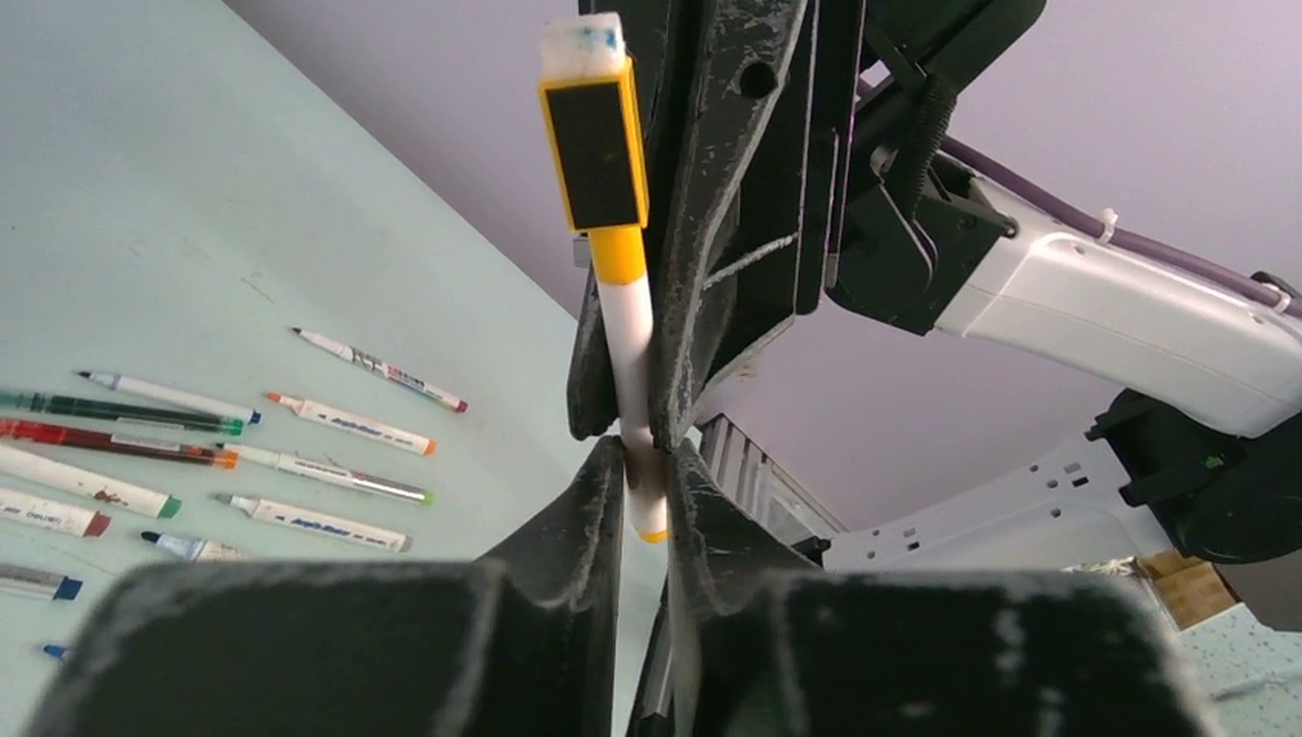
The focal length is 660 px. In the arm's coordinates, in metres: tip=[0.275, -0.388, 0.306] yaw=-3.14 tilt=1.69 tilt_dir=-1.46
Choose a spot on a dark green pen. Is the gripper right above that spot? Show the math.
Dark green pen: at (25, 399)
Going straight down, the gripper lands at: (645, 448)
Gap right in the picture ≈ -0.162 m
Gap up in the picture ≈ 0.133 m
Picture right, in the arm's axes = (cos(yaw), sin(yaw)) = (cos(-3.14), sin(-3.14)) = (-1.000, -0.002)
Picture up, in the arm's axes = (-sin(yaw), cos(yaw)) = (0.002, -1.000)
Move = gap right × picture right + gap up × picture up = -0.162 × (-1.000, -0.002) + 0.133 × (0.002, -1.000) = (0.162, -0.133) m
Target = tip + move = (0.275, -0.388) + (0.162, -0.133) = (0.437, -0.521) m
Distance to move = √(0.162² + (-0.133)²) = 0.210 m
Lined up (within 0.02 m)? 0.210 ≥ 0.02, so no
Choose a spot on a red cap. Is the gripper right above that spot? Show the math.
Red cap: at (102, 518)
Going straight down, the gripper lands at: (645, 448)
Gap right in the picture ≈ -0.104 m
Gap up in the picture ≈ 0.089 m (as if seen from straight overhead; perspective puts the point's pixel below the landing spot)
Picture right, in the arm's axes = (cos(yaw), sin(yaw)) = (cos(-3.14), sin(-3.14)) = (-1.000, -0.002)
Picture up, in the arm's axes = (-sin(yaw), cos(yaw)) = (0.002, -1.000)
Move = gap right × picture right + gap up × picture up = -0.104 × (-1.000, -0.002) + 0.089 × (0.002, -1.000) = (0.104, -0.089) m
Target = tip + move = (0.275, -0.388) + (0.104, -0.089) = (0.379, -0.477) m
Distance to move = √(0.104² + (-0.089)²) = 0.137 m
Lined up (within 0.02 m)? 0.137 ≥ 0.02, so no
